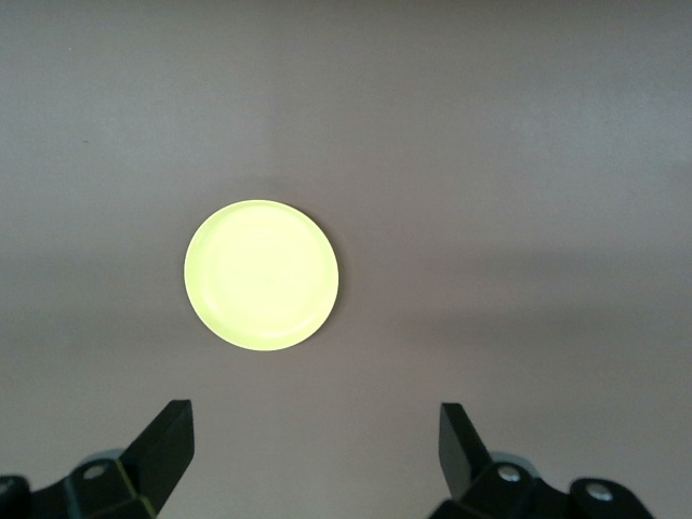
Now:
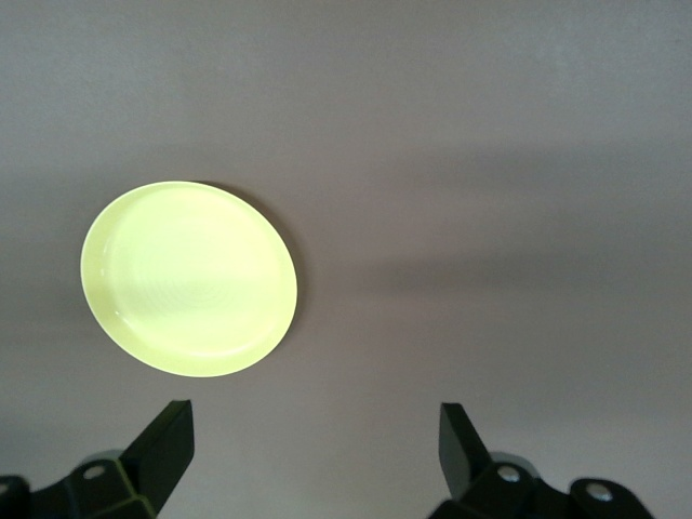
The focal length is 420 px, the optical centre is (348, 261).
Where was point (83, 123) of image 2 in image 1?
[204, 160]
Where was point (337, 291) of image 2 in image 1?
[368, 291]
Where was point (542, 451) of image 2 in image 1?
[528, 443]
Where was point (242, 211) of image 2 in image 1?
[305, 226]
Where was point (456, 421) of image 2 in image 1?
on the gripper
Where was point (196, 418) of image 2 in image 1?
[247, 392]
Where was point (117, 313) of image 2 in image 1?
[203, 297]
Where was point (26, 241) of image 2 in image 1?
[148, 239]
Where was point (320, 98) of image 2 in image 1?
[366, 152]
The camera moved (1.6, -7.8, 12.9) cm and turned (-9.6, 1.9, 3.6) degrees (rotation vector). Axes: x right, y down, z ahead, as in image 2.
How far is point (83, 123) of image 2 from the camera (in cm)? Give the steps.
Match in image 1: (204, 160)
Lens distortion: small
Without the rotation = (204, 160) rotated by (9.6, -1.9, -3.6) degrees = (171, 90)
Disparity in x = 171 - 83 = 88 px
Pixels from centre = 171 - 348 = -177 px
Depth = (focal length × move right - pixels from centre × move ahead) / disparity = (420 × 1.6 - (-177) × 12.9) / 88 = (672 - (-2283.3)) / 88 = 2955.3 / 88 = 33.6 cm
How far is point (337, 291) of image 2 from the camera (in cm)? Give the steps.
Match in image 1: (368, 291)
Lens distortion: small
Without the rotation = (368, 291) rotated by (9.6, -1.9, -3.6) degrees = (354, 220)
Disparity in y = 220 - 291 = -71 px
Pixels from centre = 220 - 261 = -41 px
Depth = (focal length × move down - pixels from centre × move ahead) / disparity = (420 × (-7.8) - (-41) × 12.9) / (-71) = (-3276 - (-528.9)) / (-71) = -2747.1 / (-71) = 38.7 cm
